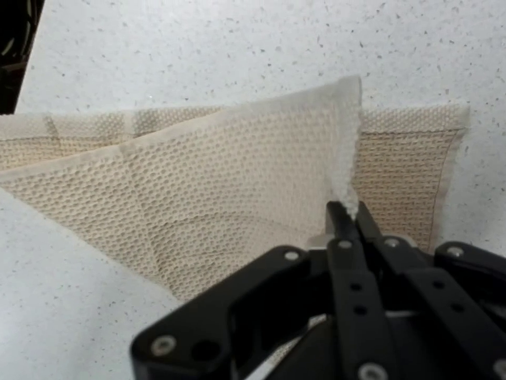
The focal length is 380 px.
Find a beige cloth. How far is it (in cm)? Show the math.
Location: (185, 188)
Edges: (43, 213), (450, 168)
Span in pixels = sqrt((450 - 43)^2 + (213 - 168)^2) = 409 px
Real span: about 28.9 cm
Depth = focal length * real span / span in pixels = 380 * 28.9 / 409 = 26.9 cm
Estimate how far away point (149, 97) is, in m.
0.263
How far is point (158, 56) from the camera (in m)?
0.252
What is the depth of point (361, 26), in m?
0.236
